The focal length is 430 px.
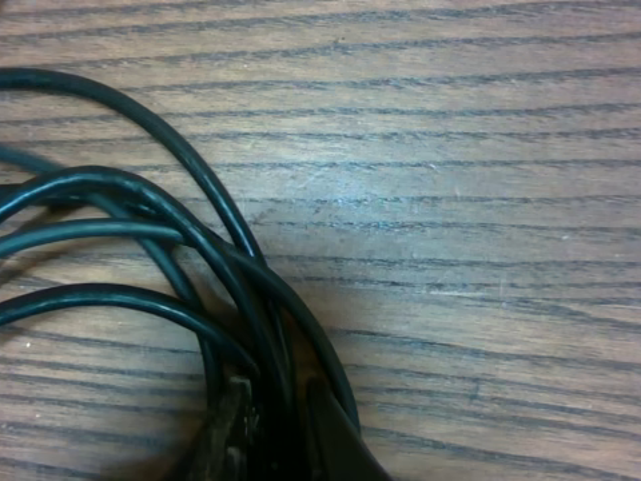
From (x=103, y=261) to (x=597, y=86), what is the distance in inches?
5.22

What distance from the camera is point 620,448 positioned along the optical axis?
0.341 ft

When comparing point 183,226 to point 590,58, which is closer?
point 183,226

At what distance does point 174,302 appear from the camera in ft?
0.317

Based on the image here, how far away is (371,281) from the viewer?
0.105 meters

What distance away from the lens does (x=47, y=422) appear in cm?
9.7

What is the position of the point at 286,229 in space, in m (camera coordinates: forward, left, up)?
(0.106, 0.009, 0.003)

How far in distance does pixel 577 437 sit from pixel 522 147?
70mm

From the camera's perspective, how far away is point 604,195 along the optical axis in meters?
0.112

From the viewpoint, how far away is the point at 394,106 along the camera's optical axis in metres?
0.112

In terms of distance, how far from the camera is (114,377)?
0.099m

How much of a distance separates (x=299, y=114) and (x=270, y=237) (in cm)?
3.2

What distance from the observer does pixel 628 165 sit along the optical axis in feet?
0.371

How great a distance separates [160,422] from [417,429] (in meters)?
0.060

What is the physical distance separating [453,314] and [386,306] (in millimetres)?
16

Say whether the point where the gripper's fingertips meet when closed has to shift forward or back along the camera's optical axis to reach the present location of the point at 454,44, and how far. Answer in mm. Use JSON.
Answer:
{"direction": "forward", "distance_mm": 20}

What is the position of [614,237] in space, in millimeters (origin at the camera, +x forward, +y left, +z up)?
(110, -72, 1)

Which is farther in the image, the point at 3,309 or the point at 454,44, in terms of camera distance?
the point at 454,44

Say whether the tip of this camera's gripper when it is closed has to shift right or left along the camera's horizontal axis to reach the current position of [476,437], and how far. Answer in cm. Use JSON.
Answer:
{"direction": "right", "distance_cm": 4.3}

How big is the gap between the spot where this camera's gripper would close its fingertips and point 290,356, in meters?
0.009

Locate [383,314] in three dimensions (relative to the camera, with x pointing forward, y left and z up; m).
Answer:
(0.105, -0.015, -0.018)

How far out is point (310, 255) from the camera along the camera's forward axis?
4.15 inches

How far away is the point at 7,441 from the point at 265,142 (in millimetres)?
94

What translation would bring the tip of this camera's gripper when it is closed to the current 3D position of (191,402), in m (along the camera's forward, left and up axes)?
(0.005, 0.023, -0.004)
